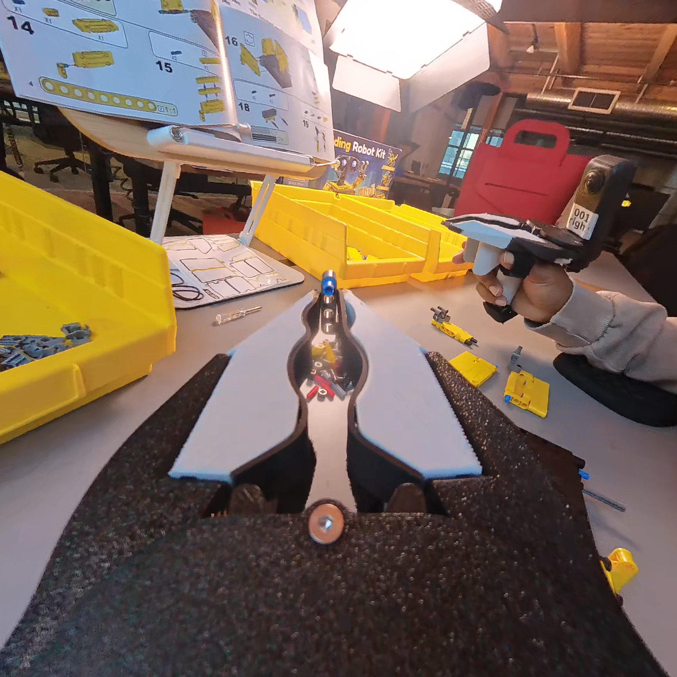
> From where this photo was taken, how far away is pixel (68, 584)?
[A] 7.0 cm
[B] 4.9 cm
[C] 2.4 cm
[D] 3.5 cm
B
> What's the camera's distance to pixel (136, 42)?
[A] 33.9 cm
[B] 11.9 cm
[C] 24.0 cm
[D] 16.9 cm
C
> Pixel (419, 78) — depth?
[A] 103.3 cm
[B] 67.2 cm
B
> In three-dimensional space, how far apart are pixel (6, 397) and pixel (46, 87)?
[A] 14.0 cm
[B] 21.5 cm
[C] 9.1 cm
B
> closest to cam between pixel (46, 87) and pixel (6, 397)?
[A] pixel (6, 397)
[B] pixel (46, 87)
A
